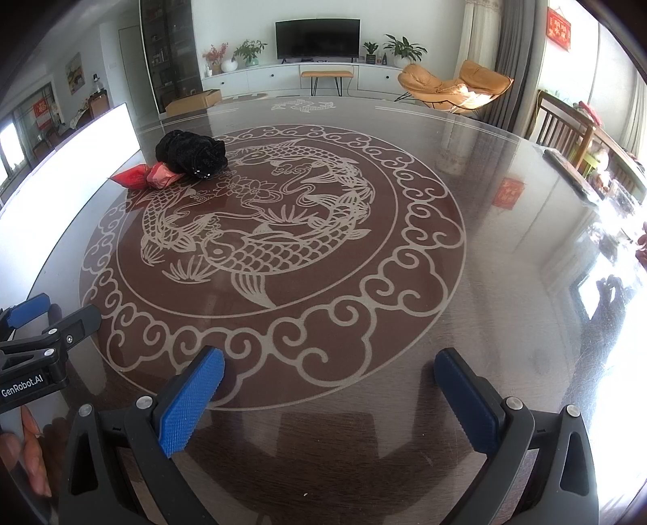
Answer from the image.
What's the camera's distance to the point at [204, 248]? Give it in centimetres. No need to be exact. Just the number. 16
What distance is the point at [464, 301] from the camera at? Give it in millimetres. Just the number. 133
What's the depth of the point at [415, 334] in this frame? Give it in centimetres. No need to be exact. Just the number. 12
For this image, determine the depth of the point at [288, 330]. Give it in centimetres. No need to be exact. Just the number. 12
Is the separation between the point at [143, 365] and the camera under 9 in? yes
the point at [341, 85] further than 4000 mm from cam no
